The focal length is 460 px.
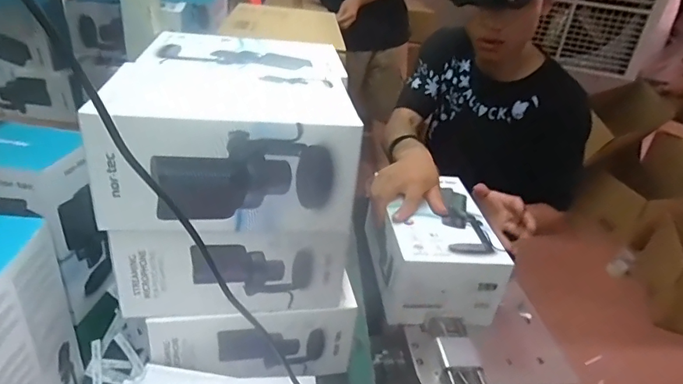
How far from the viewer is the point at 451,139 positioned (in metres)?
1.032

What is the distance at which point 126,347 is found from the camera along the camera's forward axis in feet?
1.826

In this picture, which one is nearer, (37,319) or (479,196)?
(37,319)

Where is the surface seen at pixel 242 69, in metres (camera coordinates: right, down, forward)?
(-0.107, -0.133, 0.504)

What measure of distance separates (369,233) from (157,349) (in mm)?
376

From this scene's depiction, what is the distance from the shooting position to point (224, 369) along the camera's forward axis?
21.07 inches

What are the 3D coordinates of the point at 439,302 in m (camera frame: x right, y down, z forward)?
(0.132, 0.149, 0.625)

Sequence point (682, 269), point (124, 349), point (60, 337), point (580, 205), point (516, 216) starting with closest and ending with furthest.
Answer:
1. point (60, 337)
2. point (124, 349)
3. point (516, 216)
4. point (682, 269)
5. point (580, 205)

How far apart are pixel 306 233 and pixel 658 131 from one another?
2.362 m

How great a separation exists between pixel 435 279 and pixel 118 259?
0.375 metres

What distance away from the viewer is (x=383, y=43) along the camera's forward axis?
184.5 centimetres

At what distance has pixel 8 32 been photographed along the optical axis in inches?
35.75

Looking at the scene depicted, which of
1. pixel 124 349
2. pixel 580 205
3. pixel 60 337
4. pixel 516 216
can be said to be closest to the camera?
pixel 60 337

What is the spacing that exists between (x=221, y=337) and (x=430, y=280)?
269mm

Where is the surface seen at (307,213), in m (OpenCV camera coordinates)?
(-0.032, 0.020, 0.443)

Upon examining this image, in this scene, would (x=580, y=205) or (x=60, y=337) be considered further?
(x=580, y=205)

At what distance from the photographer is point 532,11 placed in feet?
2.722

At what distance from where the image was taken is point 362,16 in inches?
68.26

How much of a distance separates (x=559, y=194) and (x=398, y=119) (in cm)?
36.4

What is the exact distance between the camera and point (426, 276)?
596mm

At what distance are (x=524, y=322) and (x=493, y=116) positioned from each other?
0.446 metres

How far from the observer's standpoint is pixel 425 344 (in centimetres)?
60.9

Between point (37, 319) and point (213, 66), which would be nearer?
point (37, 319)
